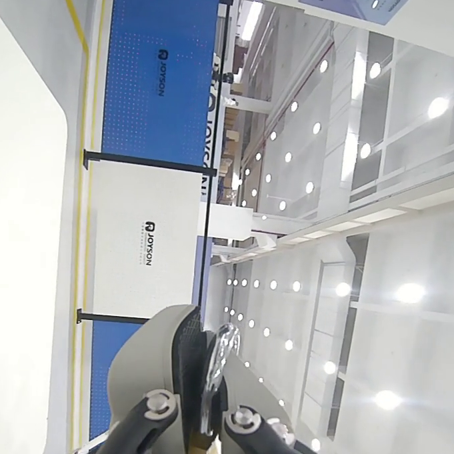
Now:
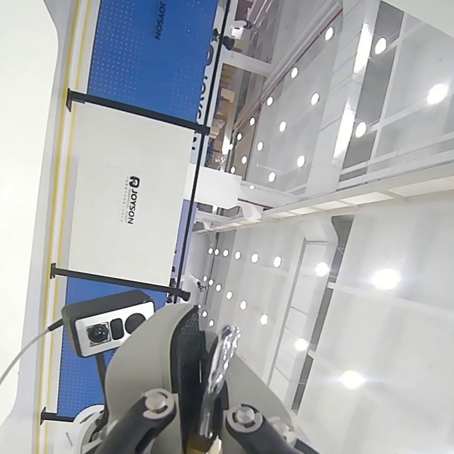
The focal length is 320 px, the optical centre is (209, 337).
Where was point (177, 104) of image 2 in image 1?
[184, 151]
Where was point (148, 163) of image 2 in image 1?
[161, 208]
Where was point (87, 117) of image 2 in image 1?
[102, 172]
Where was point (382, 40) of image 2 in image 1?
[376, 65]
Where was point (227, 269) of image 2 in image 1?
[247, 298]
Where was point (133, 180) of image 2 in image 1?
[148, 225]
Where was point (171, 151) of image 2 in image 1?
[182, 194]
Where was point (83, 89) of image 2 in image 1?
[98, 148]
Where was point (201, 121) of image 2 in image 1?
[208, 163]
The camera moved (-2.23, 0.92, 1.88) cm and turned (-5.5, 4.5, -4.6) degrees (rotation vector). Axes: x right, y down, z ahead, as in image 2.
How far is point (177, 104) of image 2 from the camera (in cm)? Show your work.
Match in image 1: (184, 151)
Lens distortion: too large to triangulate
Depth ~ 260.0 cm
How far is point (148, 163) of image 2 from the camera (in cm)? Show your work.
Match in image 1: (161, 208)
Lens distortion: small
Corrected for the turn = (161, 208) rotated by (5.5, -4.5, 4.6) degrees = (145, 164)
Disparity in x = 145 - 148 = -3 px, too small to triangulate
Depth ~ 271.6 cm
